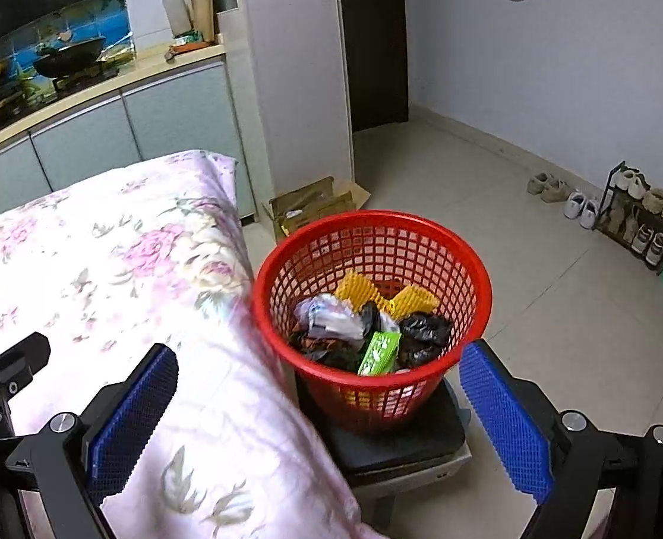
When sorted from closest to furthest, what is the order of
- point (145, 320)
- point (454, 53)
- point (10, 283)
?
point (145, 320), point (10, 283), point (454, 53)

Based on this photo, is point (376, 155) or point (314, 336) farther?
point (376, 155)

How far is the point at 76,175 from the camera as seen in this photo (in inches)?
40.78

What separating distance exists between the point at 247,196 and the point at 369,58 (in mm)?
1307

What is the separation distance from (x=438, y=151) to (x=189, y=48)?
57.84 inches

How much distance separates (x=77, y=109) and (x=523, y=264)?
169.0 cm

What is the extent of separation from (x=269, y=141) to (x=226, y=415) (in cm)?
103.4

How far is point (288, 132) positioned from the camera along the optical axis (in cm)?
111.9

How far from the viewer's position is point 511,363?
3.127 feet

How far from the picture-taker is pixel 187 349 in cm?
24.7

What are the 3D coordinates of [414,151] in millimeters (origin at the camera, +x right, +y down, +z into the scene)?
(488, -679, 2010)

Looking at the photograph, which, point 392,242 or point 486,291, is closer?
point 486,291

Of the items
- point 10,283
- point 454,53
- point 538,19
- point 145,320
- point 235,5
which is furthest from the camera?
point 454,53

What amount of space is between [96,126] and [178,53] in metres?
0.392

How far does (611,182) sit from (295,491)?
1.670 m

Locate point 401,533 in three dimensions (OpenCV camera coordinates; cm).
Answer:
(15.9, 59.1, 64.9)

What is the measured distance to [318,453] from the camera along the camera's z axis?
0.231 metres

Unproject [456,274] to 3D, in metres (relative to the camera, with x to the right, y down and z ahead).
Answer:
(0.125, 0.006, 0.353)

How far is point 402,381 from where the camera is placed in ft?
0.795

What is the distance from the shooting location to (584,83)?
4.112ft

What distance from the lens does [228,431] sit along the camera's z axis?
0.665ft

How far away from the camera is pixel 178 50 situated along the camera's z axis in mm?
1065

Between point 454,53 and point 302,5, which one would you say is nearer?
point 302,5
